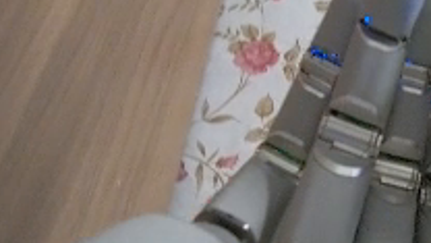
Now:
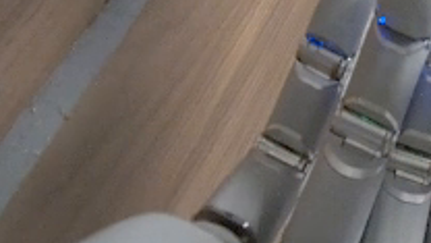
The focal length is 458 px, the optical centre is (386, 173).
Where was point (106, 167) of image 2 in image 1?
out of view
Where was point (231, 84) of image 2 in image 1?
[51, 65]
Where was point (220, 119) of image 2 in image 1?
[43, 112]
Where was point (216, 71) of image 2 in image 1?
[23, 51]
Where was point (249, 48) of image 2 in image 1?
[72, 18]
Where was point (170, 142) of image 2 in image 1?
out of view
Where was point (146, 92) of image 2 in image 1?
out of view
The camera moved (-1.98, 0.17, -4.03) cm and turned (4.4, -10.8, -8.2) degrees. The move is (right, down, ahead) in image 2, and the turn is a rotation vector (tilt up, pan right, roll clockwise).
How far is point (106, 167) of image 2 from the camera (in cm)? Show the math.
Match in image 1: out of view, so can't triangulate
Depth by eye ≈ 26.7 cm
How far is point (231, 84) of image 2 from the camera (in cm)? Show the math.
Match in image 1: (51, 65)
Lens distortion: small, but non-square pixels can throw off triangulation
Depth by eye ≈ 38.1 cm
